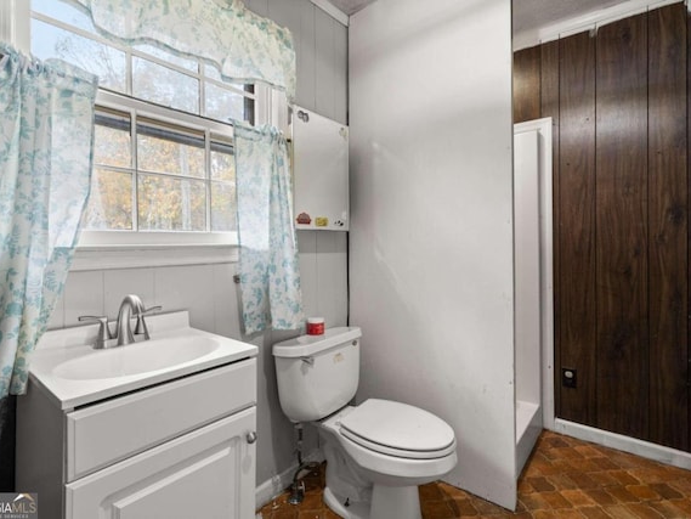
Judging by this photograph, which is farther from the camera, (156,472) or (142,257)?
(142,257)

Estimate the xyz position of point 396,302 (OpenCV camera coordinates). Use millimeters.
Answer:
(273, 227, 2002)

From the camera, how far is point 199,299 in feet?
4.88

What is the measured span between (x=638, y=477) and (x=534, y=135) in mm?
1934

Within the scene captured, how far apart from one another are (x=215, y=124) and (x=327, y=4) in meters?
1.03

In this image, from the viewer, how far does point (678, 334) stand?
1.94 meters

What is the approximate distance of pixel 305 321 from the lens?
6.17 ft

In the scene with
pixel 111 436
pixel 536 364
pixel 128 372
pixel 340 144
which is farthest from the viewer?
pixel 536 364

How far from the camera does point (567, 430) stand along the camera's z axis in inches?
90.2

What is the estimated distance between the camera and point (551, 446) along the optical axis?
2.17 metres

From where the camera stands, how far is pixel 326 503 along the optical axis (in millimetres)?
1679

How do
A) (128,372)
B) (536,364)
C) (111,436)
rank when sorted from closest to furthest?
(111,436), (128,372), (536,364)

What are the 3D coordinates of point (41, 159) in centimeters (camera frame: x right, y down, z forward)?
(-82, -27, 102)

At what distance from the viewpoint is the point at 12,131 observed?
97 centimetres

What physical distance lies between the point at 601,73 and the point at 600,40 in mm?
189

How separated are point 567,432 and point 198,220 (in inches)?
95.7

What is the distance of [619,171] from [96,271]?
2.54m

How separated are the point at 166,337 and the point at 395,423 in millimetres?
945

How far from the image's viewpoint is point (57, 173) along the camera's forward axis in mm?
1081

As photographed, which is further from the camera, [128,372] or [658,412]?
[658,412]

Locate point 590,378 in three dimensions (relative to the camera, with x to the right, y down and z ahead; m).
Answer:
(1.46, 0.71, 2.22)

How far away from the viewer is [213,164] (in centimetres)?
158
